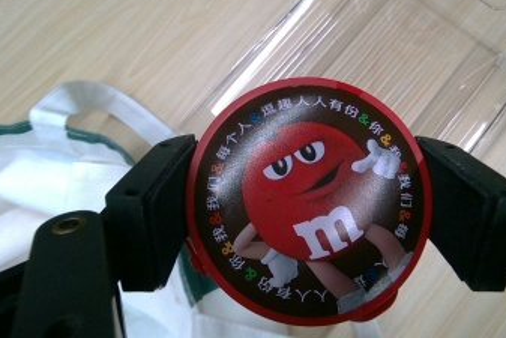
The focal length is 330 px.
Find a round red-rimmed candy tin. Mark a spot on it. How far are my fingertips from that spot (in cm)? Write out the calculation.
Where the fingertips would meet: at (311, 163), depth ≈ 11.2 cm
Round red-rimmed candy tin: at (310, 200), depth ≈ 8.2 cm
Forward = object depth − fingertip depth = 8.2 − 11.2 = -3.0 cm
Right of the fingertips ≈ -0.3 cm
Down from the fingertips ≈ 0.9 cm
Straight-line distance = √(forward² + right² + down²) = √((-3.0)² + (-0.3)² + 0.9²) = 3.1 cm
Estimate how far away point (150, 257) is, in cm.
7.1
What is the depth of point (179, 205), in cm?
8.4
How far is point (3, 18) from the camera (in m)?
0.318
